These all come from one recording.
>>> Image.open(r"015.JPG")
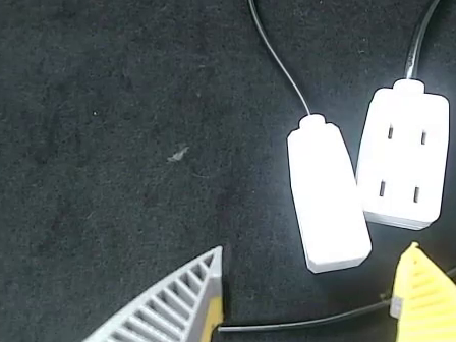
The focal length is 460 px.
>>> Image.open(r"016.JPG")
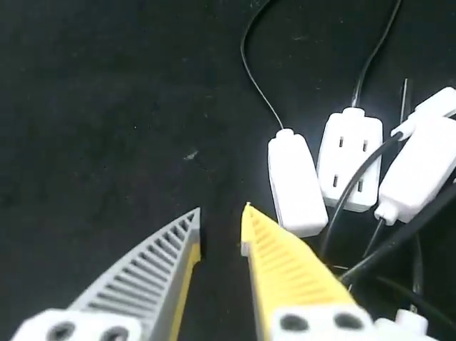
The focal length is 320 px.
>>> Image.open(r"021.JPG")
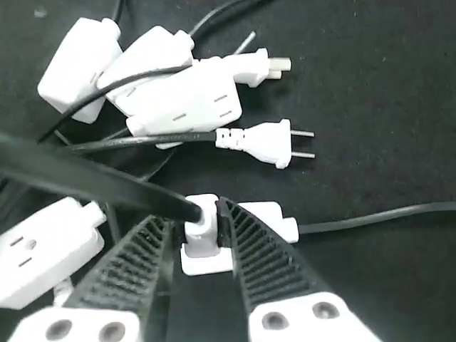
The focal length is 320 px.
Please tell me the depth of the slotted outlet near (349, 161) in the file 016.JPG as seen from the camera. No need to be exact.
160 mm

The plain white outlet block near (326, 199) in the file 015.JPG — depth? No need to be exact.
148 mm

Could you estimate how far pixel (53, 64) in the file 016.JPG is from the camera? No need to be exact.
215 mm

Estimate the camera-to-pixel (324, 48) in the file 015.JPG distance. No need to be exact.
191 mm

